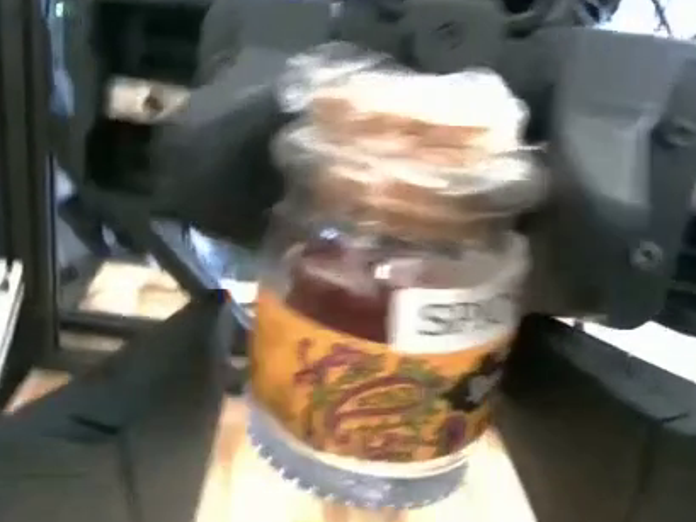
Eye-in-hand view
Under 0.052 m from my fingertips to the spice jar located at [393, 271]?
Yep
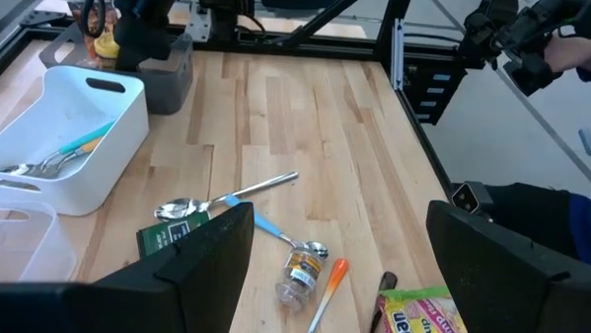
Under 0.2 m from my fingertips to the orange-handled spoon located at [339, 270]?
Nope
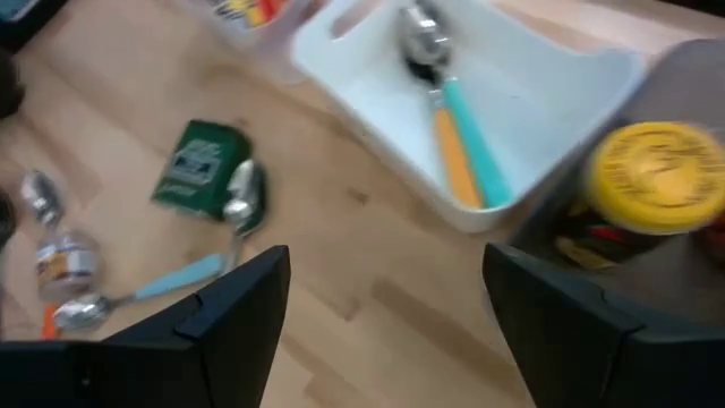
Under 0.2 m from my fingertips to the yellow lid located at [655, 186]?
Yep
